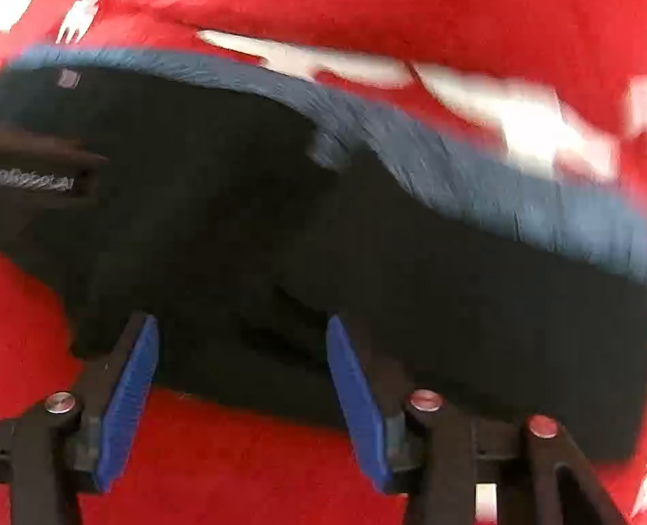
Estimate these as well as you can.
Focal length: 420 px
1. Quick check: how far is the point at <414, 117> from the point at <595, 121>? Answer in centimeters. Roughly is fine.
15 cm
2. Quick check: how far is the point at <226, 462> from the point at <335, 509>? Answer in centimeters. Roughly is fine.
6 cm
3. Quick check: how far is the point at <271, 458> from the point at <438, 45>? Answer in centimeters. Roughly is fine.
29 cm
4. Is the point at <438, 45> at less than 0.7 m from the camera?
yes
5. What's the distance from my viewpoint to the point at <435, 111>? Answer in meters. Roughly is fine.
0.30 m
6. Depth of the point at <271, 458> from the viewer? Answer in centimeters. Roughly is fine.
20 cm
